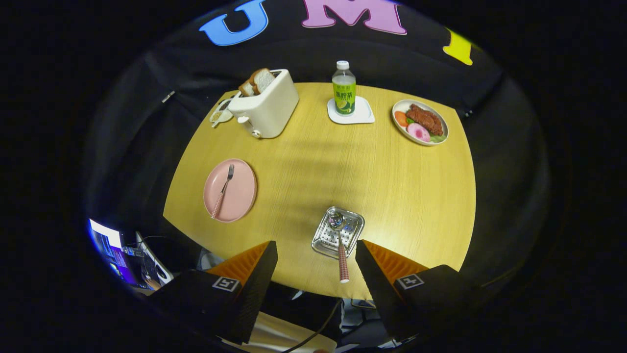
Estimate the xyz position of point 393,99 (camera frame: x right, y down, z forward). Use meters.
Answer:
(0.276, -0.347, 0.462)

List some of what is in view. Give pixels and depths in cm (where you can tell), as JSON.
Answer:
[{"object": "white coaster", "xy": [363, 113], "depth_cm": 44.3}, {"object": "silver fork", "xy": [221, 195], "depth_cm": 41.3}, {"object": "silver wire cutlery holder", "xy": [338, 231]}, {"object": "green-labelled bottle", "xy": [344, 89], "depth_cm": 34.0}, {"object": "spoon", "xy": [341, 250]}, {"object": "table", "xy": [392, 196], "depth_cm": 36.3}]

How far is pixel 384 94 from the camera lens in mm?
477

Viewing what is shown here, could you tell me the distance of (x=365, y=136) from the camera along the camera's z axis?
42.8 centimetres

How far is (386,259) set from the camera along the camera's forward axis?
102 millimetres

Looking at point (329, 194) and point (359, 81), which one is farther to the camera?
point (359, 81)

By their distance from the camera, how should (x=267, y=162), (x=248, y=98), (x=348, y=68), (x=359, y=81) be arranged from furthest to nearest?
1. (x=359, y=81)
2. (x=267, y=162)
3. (x=248, y=98)
4. (x=348, y=68)

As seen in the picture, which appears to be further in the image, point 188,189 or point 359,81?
point 359,81

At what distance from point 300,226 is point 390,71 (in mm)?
710

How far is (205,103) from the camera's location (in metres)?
0.783

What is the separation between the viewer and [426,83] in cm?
41.9

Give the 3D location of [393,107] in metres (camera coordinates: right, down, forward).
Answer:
(0.237, -0.272, 0.409)

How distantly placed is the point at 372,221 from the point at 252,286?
0.325 m

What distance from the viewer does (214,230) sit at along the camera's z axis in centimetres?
40.2

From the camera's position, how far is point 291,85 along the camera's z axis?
41.7cm

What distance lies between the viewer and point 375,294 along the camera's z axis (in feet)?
0.271

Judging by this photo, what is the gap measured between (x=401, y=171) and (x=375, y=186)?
87 mm

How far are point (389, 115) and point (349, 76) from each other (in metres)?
0.209
